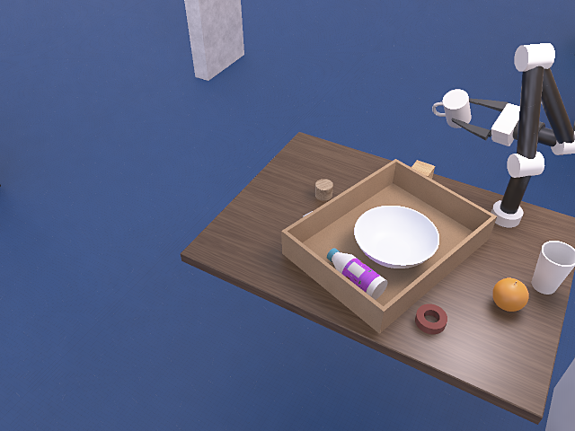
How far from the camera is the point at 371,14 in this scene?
157.96 inches

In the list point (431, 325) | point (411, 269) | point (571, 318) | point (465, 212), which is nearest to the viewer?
point (431, 325)

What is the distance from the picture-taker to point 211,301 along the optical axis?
2.000 metres

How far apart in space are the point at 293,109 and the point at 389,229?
1895 mm

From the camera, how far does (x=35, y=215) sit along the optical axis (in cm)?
236.4

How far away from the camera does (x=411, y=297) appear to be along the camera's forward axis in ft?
3.523

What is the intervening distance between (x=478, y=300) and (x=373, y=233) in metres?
0.279

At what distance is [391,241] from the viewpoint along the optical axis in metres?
1.233

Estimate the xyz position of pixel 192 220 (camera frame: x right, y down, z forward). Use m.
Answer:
(-0.428, 0.022, 2.333)

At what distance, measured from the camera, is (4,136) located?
2.839m

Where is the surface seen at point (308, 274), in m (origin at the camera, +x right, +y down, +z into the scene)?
(0.048, 0.133, 1.164)

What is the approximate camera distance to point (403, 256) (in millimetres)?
1197

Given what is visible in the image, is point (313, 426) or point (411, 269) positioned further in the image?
point (313, 426)

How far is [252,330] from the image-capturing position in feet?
6.230

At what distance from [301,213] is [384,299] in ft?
1.073

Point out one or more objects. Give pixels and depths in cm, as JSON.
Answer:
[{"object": "bottle", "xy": [358, 273], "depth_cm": 110.3}]

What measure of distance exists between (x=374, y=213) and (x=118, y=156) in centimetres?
183.8

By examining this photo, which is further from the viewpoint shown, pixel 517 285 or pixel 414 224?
pixel 414 224
